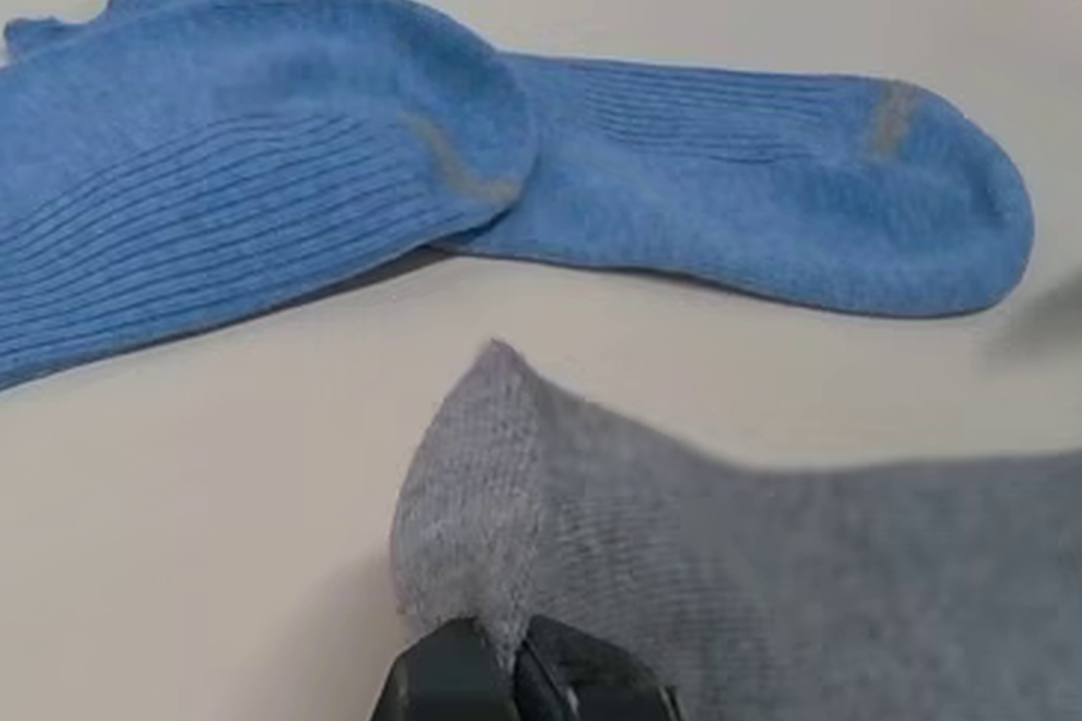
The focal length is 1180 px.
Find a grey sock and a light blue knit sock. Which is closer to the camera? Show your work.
Grey sock: at (1024, 698), depth ≈ 14.9 cm
Light blue knit sock: at (826, 190), depth ≈ 24.3 cm
Depths: 14.9 < 24.3
Closer: grey sock
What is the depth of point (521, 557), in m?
0.102
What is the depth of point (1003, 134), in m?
0.288
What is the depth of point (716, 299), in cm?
22.3
